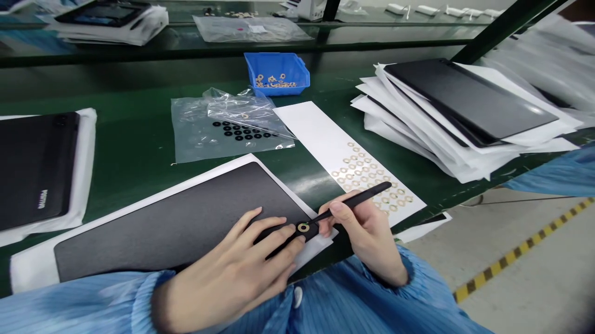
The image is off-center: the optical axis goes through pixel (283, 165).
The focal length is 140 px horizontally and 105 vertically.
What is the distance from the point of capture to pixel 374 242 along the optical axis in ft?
0.443

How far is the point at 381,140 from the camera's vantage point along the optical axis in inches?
11.26

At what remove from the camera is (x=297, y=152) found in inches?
9.98

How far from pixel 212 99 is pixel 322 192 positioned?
0.308 m

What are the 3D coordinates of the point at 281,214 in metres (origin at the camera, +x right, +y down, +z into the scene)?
(-0.002, 0.082, 0.183)

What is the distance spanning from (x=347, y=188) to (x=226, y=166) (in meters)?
0.193

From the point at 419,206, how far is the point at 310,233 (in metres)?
0.186

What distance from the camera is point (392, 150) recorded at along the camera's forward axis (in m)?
0.285

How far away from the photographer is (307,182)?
227mm

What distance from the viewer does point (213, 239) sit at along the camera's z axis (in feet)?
0.537

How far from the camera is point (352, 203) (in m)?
0.170

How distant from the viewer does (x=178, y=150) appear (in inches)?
9.21

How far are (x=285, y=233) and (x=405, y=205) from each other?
20.0cm

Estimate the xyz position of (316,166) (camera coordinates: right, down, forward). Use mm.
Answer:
(56, 2, 242)

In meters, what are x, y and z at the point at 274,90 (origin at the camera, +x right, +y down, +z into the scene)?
(-0.021, -0.228, 0.330)

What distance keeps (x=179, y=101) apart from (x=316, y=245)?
0.405m

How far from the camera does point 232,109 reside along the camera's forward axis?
29.2 cm

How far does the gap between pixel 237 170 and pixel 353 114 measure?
0.969 ft
